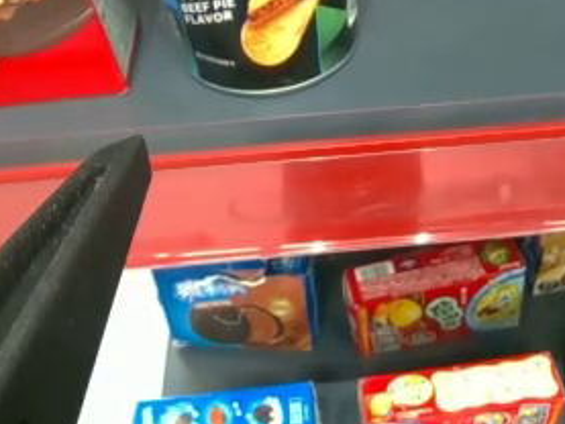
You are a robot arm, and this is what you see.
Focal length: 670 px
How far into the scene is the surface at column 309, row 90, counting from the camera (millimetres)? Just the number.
233
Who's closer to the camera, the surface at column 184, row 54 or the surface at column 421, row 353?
surface at column 184, row 54
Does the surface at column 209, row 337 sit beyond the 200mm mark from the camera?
Yes
